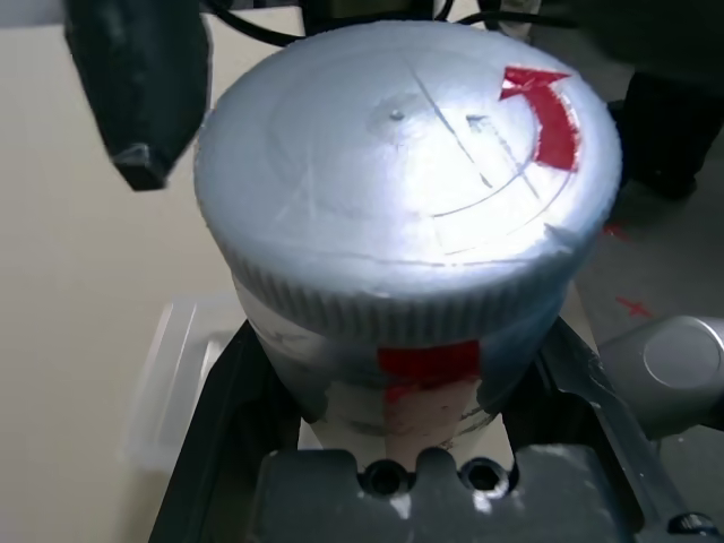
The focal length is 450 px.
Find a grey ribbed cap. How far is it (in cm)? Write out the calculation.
Pixel: (396, 198)
Edges: (196, 183), (617, 183)
Apparent span = 617 - 196 = 421 px
Real span: about 5.6 cm
Distance from the camera = focal length * real span / apparent span = 450 * 5.6 / 421 = 6.0 cm
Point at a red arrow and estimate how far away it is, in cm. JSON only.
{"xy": [557, 147], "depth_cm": 5.9}
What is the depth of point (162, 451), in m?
0.247
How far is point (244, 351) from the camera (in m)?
0.092
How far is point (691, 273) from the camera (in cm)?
111.9
